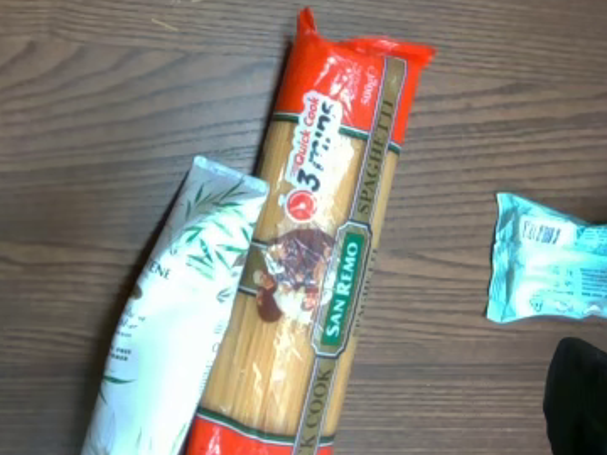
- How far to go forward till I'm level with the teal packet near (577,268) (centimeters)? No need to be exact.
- 22 cm
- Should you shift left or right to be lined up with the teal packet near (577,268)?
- Right
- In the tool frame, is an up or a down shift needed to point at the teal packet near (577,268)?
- Down
